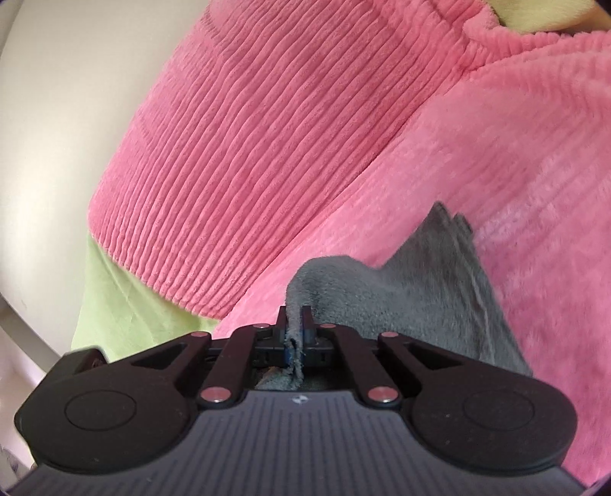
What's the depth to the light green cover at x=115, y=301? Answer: From the viewpoint of this photo, the light green cover at x=115, y=301 is 66.0 cm away.
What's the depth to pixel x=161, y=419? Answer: From the viewpoint of this photo, pixel x=161, y=419 is 4.3 cm away.
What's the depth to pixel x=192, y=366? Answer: From the viewpoint of this photo, pixel x=192, y=366 is 6.9 cm away.
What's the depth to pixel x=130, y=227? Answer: From the viewpoint of this photo, pixel x=130, y=227 is 51.1 cm away.
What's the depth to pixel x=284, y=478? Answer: From the viewpoint of this photo, pixel x=284, y=478 is 3.3 cm away.
